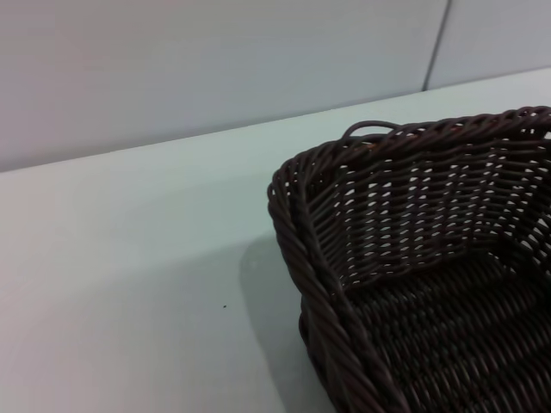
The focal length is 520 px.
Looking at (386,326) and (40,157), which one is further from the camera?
(40,157)

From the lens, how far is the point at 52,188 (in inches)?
16.61

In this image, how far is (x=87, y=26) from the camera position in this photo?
1.290ft

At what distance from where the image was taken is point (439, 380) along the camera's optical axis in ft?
1.03

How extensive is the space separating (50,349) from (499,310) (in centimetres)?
28.7

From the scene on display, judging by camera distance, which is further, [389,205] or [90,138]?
[90,138]

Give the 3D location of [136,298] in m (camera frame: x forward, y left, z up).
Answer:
(0.349, 0.088, -0.060)

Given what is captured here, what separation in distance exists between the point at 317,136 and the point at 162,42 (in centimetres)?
15.9

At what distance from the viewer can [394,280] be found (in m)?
0.37

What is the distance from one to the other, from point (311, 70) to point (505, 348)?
0.29 meters

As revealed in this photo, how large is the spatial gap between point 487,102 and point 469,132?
261 mm

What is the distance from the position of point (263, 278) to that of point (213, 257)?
0.04 meters

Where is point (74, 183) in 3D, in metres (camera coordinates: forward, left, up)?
(0.427, 0.158, 0.020)

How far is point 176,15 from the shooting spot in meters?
0.41

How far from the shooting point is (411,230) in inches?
13.86

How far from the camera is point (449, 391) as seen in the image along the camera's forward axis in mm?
309

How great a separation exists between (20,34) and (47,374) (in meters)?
0.24

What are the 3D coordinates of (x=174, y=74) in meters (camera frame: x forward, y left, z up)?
(0.446, 0.081, 0.114)

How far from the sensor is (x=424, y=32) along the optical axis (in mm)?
506

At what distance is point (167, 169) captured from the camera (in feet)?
1.45
